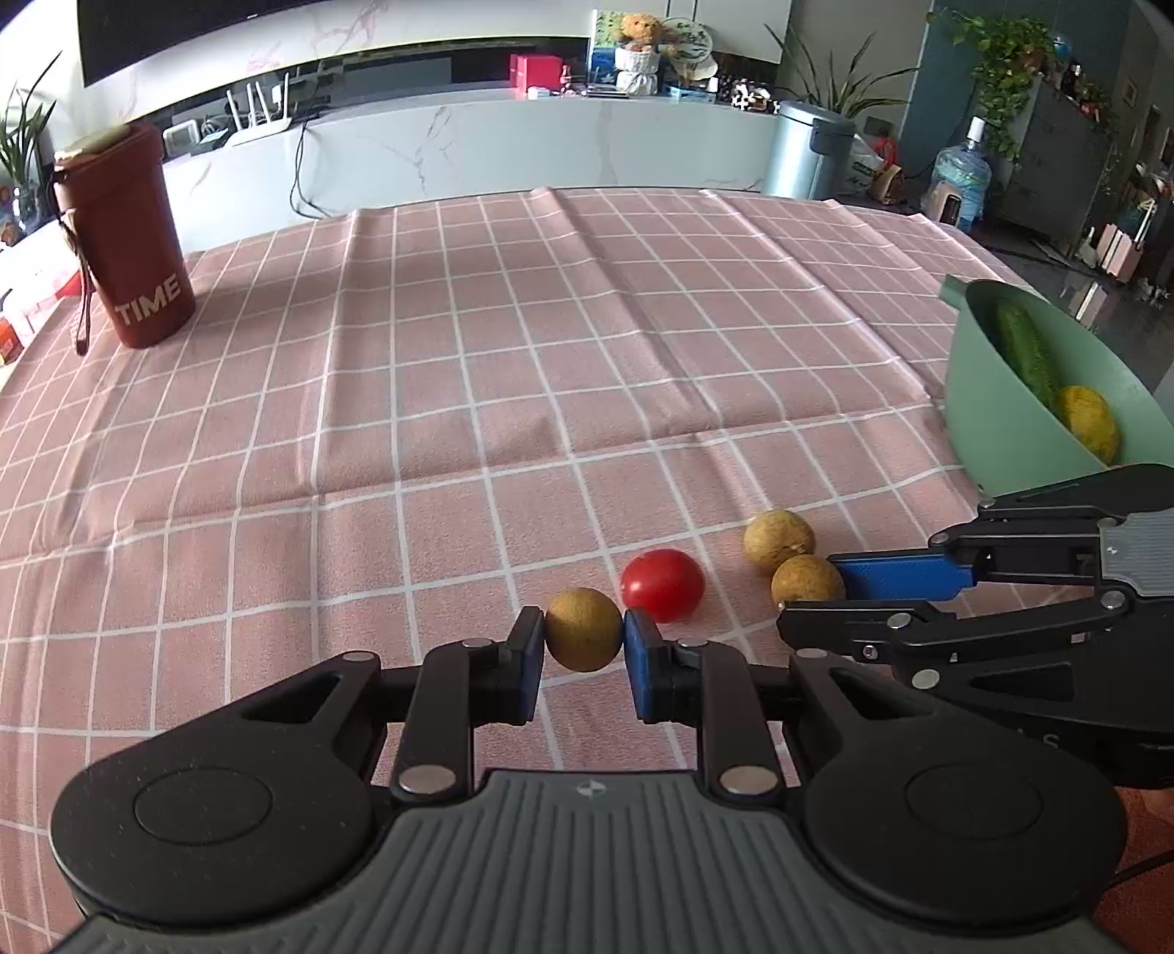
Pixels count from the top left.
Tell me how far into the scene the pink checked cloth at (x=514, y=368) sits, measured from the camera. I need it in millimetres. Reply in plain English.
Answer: Along the camera's viewing axis, the pink checked cloth at (x=514, y=368) is 283 mm out.
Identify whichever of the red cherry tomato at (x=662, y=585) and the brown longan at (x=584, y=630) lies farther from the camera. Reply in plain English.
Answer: Comparing the brown longan at (x=584, y=630) and the red cherry tomato at (x=662, y=585), the more distant object is the red cherry tomato.
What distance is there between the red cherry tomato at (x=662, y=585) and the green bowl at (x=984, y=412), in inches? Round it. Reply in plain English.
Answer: Taking depth into account, the red cherry tomato at (x=662, y=585) and the green bowl at (x=984, y=412) are 7 in apart.
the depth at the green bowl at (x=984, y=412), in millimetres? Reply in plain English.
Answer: The green bowl at (x=984, y=412) sits 219 mm from the camera.
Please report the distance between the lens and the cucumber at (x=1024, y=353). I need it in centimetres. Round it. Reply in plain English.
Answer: In this image, the depth of the cucumber at (x=1024, y=353) is roughly 25 cm.
